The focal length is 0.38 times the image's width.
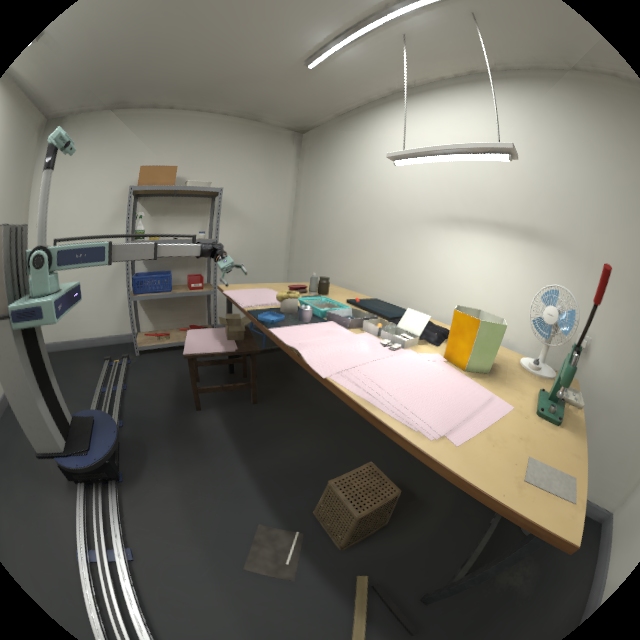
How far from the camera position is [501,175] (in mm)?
946

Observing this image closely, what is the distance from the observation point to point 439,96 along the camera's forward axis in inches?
42.10

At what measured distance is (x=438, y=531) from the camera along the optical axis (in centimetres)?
72.7

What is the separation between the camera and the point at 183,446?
1099mm

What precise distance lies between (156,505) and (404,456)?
1376mm

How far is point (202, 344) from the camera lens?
1.42 meters

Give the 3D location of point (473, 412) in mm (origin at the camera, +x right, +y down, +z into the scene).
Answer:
(409, 247, 522)

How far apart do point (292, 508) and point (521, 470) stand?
96.2cm

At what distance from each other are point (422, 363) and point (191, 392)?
1.60 meters

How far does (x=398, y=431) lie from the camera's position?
0.47m

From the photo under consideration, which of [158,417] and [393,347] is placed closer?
[393,347]

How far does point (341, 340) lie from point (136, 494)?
123.9 cm

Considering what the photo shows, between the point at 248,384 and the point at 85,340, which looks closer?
the point at 248,384

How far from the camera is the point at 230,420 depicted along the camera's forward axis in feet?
4.59

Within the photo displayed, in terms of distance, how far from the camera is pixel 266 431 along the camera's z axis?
1.36 metres

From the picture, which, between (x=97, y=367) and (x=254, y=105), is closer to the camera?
(x=97, y=367)

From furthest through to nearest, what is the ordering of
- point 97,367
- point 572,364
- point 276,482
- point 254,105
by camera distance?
point 254,105 → point 97,367 → point 276,482 → point 572,364

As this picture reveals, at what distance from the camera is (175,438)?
3.731 feet

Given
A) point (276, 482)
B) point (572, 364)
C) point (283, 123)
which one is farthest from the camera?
point (283, 123)

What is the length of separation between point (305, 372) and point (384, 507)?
148.9 cm

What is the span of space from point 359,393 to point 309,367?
0.19 m

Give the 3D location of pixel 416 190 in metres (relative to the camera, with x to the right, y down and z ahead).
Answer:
(0.686, -0.921, 1.455)

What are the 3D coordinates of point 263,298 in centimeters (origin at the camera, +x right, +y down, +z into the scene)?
(-33.5, -12.7, 140.2)
